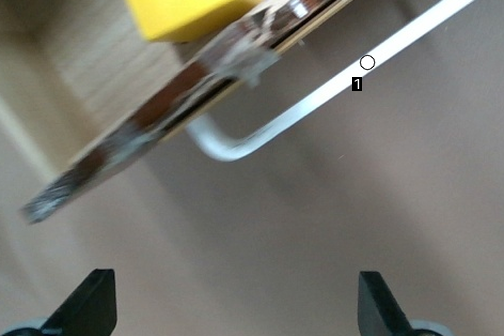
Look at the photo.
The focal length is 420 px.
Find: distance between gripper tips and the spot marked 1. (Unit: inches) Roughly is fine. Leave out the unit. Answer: 4
